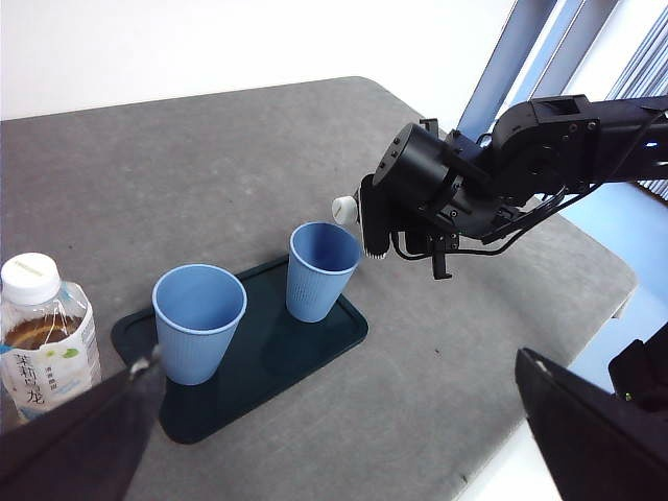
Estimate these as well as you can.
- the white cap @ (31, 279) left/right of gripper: Left.
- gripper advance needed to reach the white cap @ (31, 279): 16.3 cm.
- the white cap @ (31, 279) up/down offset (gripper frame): Down: 4.7 cm.
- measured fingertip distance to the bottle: 27.4 cm.
